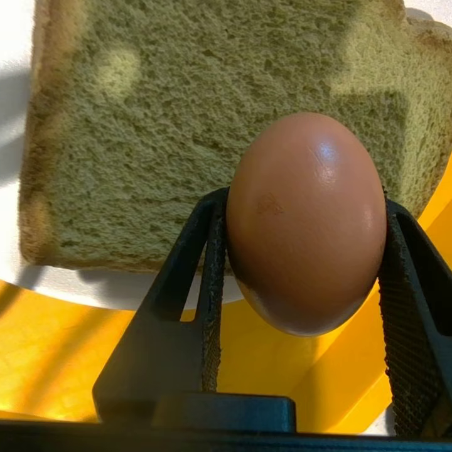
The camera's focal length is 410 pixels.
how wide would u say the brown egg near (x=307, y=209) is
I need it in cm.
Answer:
It's about 4.0 cm across.
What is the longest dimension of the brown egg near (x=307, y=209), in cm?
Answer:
5.8 cm.
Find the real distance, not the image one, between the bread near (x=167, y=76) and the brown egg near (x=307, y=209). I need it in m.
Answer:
Somewhere around 0.051 m.
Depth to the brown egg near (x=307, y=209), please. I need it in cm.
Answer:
Somewhere near 9.2 cm.
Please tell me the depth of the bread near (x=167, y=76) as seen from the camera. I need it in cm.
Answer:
Around 10.6 cm.
